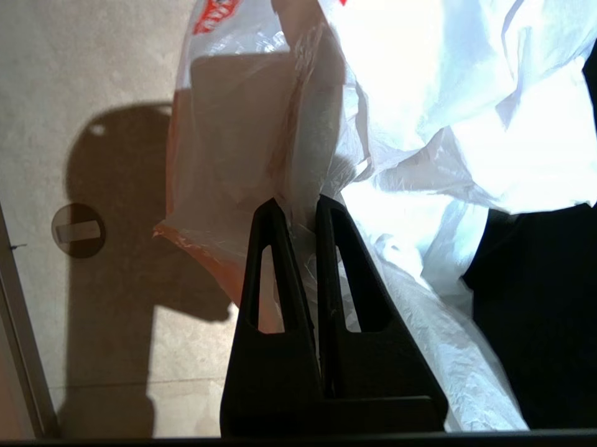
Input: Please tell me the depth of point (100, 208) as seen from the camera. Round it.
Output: 42 centimetres, roughly.
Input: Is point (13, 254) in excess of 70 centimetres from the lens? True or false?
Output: false
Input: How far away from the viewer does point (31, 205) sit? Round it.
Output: 42 centimetres or so.
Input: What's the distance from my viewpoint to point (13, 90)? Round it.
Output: It's roughly 40 centimetres from the lens.
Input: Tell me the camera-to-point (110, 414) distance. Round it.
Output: Depth: 46 centimetres.
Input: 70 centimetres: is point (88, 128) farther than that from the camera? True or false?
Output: false
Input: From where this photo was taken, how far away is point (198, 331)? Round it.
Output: It's roughly 44 centimetres from the lens.
